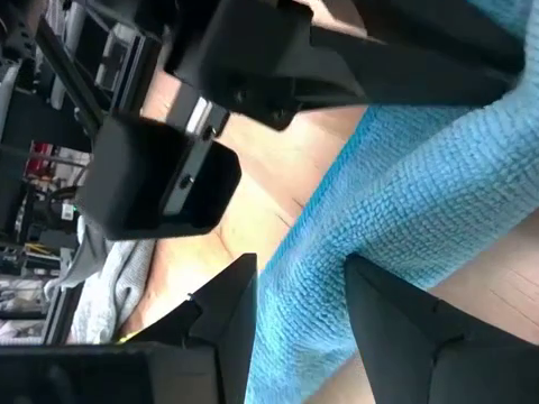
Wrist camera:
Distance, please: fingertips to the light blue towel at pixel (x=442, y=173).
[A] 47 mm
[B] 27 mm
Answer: [A] 47 mm
